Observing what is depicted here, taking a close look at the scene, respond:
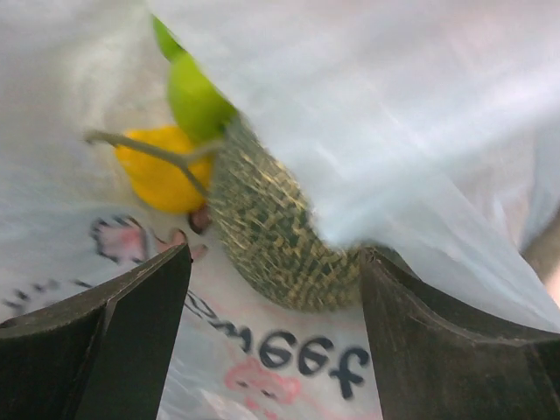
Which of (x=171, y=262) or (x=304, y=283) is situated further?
(x=304, y=283)

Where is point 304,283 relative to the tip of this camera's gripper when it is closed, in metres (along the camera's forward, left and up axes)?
(0.011, -0.014, -0.013)

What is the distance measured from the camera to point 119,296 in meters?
0.09

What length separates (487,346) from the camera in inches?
2.12

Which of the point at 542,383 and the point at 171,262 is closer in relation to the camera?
the point at 542,383

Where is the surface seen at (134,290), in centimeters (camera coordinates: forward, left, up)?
(9.9, 3.8, -2.1)

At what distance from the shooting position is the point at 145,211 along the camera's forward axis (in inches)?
10.45

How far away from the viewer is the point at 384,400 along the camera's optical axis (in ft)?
0.36

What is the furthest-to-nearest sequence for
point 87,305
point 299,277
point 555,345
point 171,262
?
point 299,277
point 171,262
point 87,305
point 555,345

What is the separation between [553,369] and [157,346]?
10.2 centimetres

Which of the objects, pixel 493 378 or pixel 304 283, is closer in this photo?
pixel 493 378

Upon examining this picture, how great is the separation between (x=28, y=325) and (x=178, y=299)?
64 millimetres

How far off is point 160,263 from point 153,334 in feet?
0.07

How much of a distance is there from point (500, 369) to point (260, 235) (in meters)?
0.11

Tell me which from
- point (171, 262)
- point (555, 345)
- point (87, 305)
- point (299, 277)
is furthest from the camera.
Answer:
point (299, 277)

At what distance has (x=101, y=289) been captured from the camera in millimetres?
101

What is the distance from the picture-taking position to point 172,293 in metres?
0.13

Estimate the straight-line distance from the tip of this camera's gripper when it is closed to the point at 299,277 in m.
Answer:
0.02

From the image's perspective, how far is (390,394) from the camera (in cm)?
10.3

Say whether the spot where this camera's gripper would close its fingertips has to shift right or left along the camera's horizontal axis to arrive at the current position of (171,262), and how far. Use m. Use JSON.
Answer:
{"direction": "left", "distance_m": 0.033}

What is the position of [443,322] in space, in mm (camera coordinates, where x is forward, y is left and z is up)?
(76, -33, -23)

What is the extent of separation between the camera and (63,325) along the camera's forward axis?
0.07m

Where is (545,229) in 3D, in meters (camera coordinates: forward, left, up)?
(0.198, -0.141, -0.010)

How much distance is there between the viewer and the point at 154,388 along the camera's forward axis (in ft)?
0.37

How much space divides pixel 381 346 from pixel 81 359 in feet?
0.26

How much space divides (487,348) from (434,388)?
24mm
